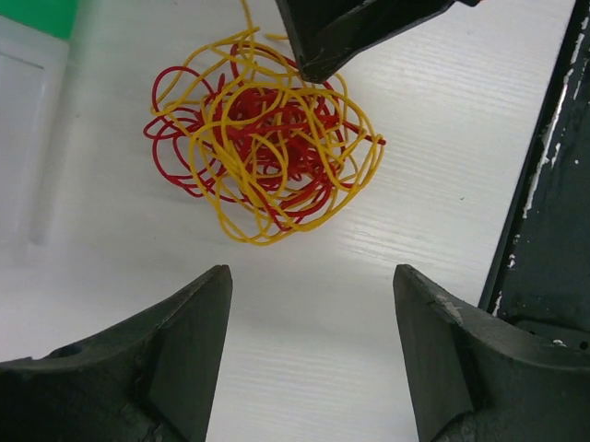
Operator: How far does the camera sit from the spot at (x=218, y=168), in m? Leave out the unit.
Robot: 0.229
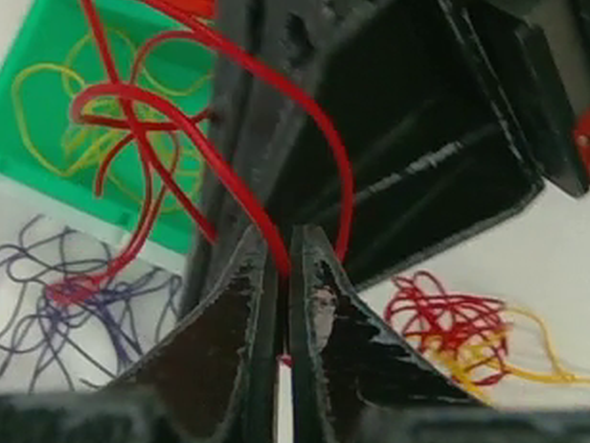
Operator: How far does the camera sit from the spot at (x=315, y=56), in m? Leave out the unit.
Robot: 0.134
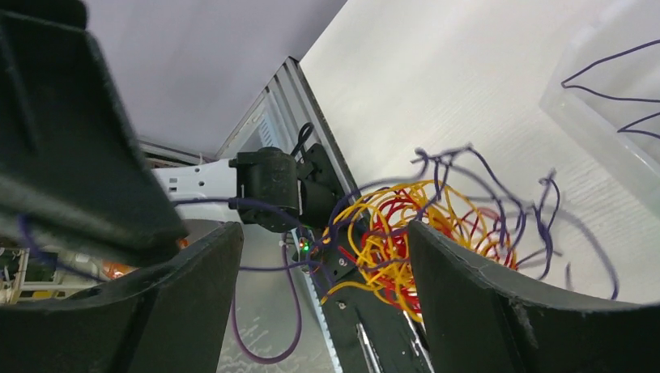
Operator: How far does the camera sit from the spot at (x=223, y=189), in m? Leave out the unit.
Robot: 0.372
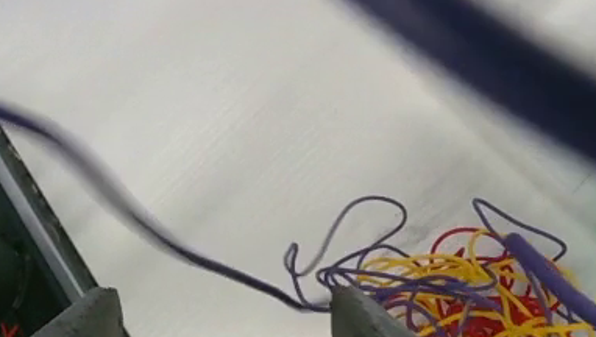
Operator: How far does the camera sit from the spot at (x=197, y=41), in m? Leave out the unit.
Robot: 0.425
